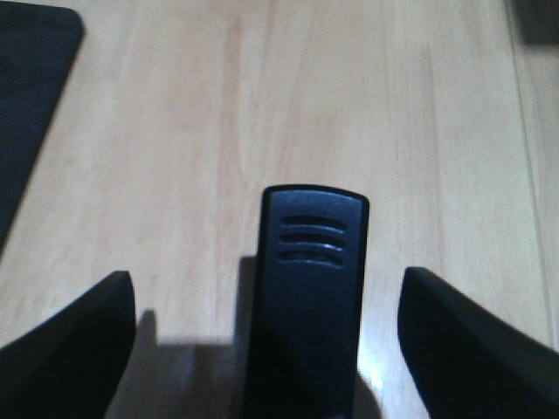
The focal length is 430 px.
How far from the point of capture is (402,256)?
204mm

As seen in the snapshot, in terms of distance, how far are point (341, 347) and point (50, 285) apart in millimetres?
149

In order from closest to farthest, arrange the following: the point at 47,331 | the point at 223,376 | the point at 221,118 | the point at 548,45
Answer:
1. the point at 47,331
2. the point at 223,376
3. the point at 221,118
4. the point at 548,45

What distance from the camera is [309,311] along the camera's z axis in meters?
0.11

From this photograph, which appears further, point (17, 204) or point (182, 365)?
point (17, 204)

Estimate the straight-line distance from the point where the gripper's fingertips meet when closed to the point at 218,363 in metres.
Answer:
0.08

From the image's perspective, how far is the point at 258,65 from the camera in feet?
0.81

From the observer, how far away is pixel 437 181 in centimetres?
21.9

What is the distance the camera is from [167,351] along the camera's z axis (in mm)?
187

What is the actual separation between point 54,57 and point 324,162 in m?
0.16

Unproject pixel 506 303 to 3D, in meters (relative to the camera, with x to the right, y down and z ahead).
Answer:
(0.106, 0.051, 0.196)

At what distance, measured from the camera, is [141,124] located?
9.05 inches

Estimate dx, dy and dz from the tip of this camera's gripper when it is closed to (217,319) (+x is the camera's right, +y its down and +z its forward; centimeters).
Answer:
(-2.3, 2.7, 7.2)

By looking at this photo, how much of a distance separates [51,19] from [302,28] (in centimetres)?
14.3

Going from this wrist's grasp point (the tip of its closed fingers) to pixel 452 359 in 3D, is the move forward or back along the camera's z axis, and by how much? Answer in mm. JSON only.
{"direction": "back", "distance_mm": 38}

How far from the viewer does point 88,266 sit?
204mm

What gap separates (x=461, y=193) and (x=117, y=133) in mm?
178

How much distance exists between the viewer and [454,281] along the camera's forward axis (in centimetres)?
20.0

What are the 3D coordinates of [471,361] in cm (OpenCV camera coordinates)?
(3.6, 3.1, 7.8)

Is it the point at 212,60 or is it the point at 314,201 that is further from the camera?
the point at 212,60

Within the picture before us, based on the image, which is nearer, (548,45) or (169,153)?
(169,153)

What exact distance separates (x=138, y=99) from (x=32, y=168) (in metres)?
0.06

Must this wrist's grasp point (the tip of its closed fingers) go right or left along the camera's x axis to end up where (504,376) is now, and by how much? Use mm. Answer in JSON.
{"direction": "right", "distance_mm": 38}

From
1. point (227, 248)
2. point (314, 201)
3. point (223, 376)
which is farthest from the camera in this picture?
point (227, 248)

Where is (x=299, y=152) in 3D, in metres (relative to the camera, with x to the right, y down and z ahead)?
(0.016, -0.020, 0.225)

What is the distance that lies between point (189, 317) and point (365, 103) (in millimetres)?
143

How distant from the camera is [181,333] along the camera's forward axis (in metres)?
0.19
